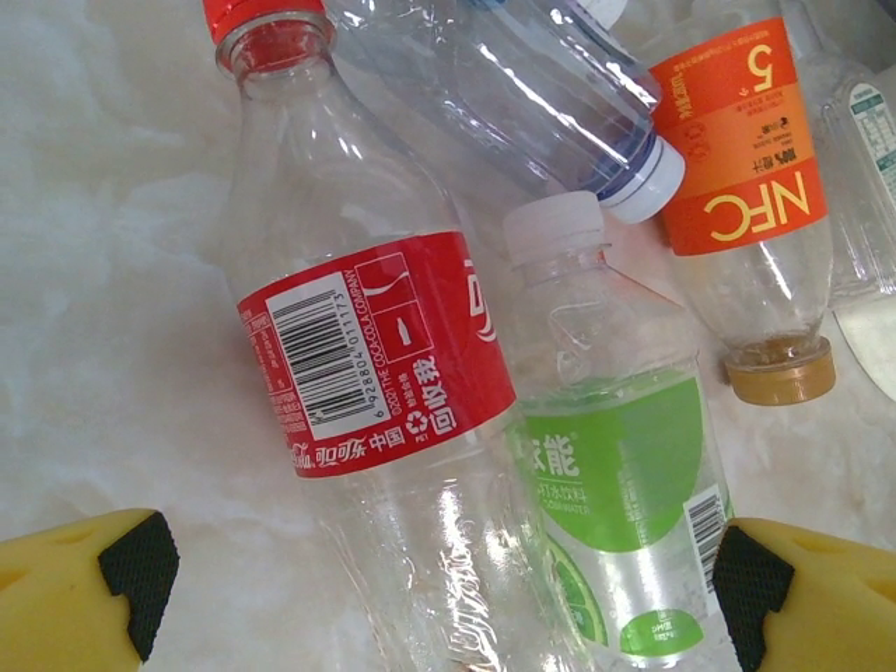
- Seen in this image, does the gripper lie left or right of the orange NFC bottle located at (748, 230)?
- Left
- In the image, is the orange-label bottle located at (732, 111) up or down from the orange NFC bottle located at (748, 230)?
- Up
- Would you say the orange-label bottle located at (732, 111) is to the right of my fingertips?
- Yes
